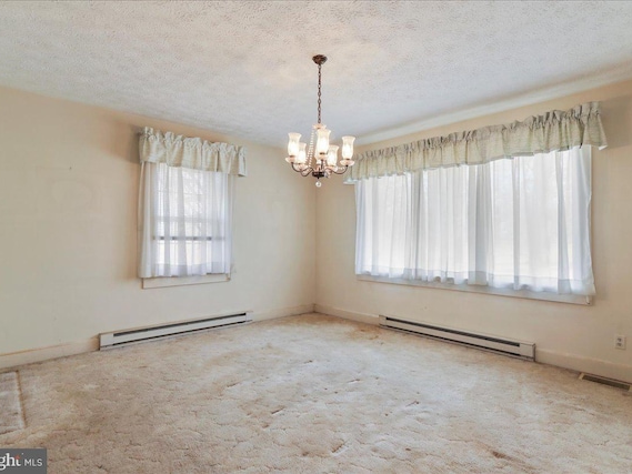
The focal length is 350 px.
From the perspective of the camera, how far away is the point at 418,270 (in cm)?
431

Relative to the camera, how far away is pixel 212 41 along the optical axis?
2493 mm

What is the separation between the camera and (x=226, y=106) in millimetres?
3728

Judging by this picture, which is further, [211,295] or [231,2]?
[211,295]

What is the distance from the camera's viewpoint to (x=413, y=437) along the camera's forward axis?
2.11 metres

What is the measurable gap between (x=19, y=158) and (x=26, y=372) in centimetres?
197

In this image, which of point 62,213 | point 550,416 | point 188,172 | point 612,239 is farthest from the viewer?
point 188,172

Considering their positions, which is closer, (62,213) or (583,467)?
(583,467)

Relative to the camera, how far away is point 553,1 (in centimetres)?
200

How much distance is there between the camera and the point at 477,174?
12.4 feet

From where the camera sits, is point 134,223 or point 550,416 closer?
point 550,416

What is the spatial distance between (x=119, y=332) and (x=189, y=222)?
143cm

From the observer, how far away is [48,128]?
11.6 feet

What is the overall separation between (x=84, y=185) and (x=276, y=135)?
229 centimetres

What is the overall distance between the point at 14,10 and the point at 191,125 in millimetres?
2250

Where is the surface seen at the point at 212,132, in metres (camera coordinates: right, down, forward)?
(-1.35, -1.37, 4.65)

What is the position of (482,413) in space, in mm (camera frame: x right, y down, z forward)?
(1149, 1216, 2393)

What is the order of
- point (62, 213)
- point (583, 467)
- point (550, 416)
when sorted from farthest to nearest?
point (62, 213) → point (550, 416) → point (583, 467)

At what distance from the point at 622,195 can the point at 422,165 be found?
1.90 meters

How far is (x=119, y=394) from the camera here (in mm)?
2708

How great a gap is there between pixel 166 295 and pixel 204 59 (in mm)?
2757

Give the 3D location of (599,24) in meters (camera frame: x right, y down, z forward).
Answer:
(1.81, -1.36, 2.20)

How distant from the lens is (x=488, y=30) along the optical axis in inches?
90.4
